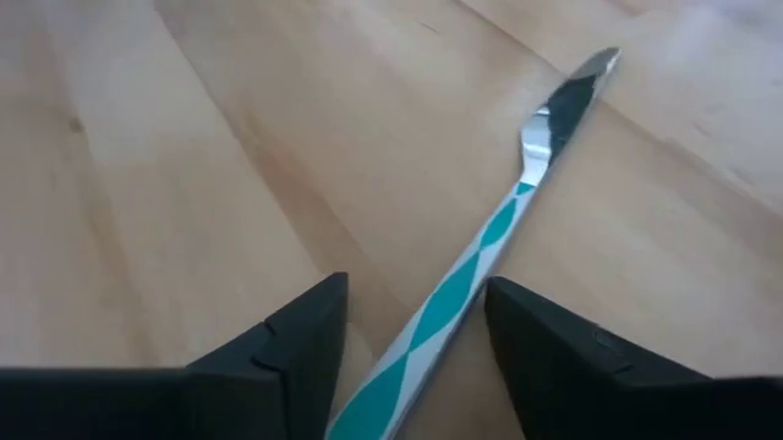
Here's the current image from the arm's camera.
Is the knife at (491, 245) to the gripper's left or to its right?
Easy: right.

